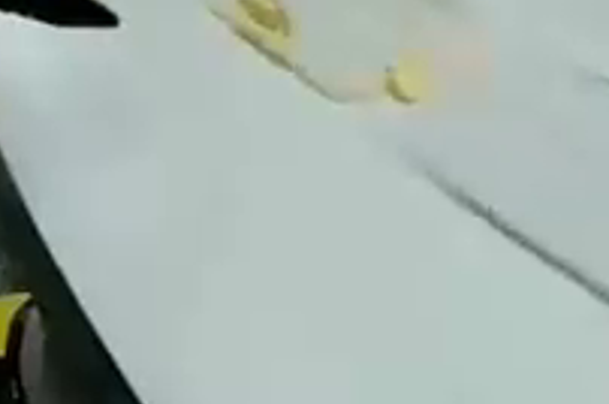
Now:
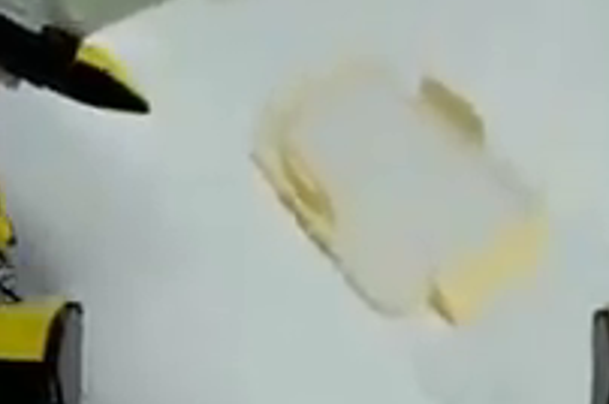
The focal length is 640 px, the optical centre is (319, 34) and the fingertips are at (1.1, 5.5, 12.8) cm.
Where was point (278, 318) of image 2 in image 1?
[244, 115]
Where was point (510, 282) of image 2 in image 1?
[463, 74]
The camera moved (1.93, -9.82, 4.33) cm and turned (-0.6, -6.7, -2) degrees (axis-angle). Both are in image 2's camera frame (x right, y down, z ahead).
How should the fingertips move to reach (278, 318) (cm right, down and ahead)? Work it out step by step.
Match in image 1: (244, 115)
Lens distortion: too large to triangulate
Depth by eye ~ 28.6 cm
Right of the camera ~ -2.0 cm
Down from the camera ~ 13.6 cm
From the fingertips = (right, down, depth) - fingertips = (-2.0, 13.6, 28.6) - (1.1, 5.5, 12.8) = (-3.1, 8.1, 15.8) cm
Between the fingers? no
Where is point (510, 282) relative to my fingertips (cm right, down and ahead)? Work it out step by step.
Match in image 1: (463, 74)
Lens distortion: too large to triangulate
Depth by eye ~ 27.7 cm
Right of the camera ~ 9.0 cm
Down from the camera ~ 11.7 cm
From the fingertips = (right, down, depth) - fingertips = (9.0, 11.7, 27.7) - (1.1, 5.5, 12.8) = (7.9, 6.2, 14.9) cm
Between the fingers? no
